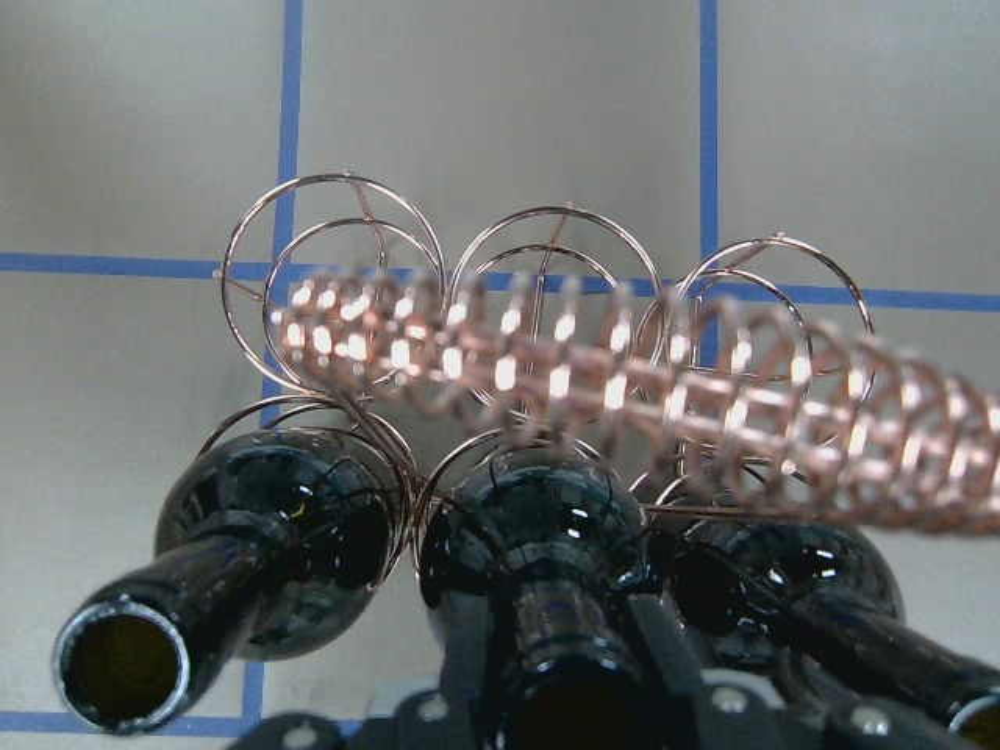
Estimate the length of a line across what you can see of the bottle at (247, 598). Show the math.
Actual size ≈ 6.1 cm
Endpoints: (156, 528), (313, 649)
Size in pixels = √((313 - 156)² + (649 - 528)²) = 198 px
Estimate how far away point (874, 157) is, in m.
0.411
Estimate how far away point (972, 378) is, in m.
0.401
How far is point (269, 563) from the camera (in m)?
0.181
